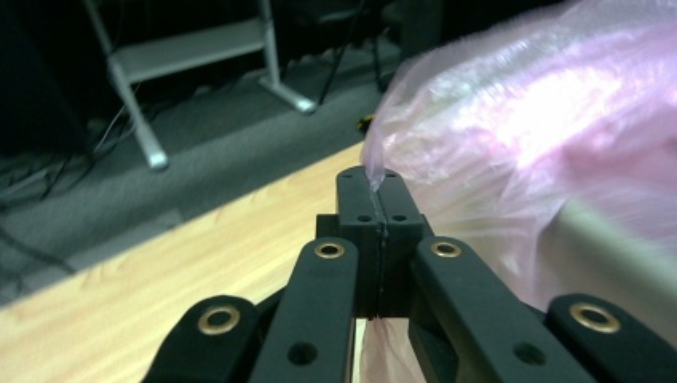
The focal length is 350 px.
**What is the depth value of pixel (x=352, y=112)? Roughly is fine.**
184 cm

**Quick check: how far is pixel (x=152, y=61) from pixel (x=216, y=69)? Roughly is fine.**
47 cm

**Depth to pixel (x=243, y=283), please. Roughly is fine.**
29 cm

